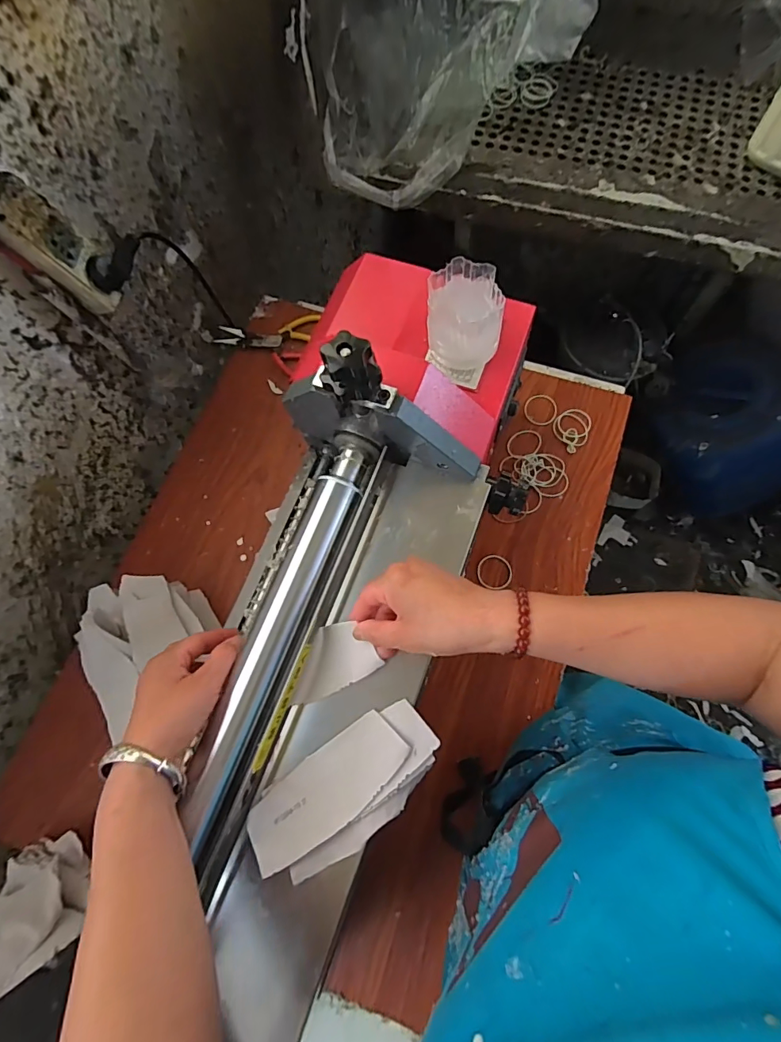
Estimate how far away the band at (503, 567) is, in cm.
61.9
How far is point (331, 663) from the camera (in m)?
0.390
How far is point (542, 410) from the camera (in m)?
0.675
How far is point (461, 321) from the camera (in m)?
0.425
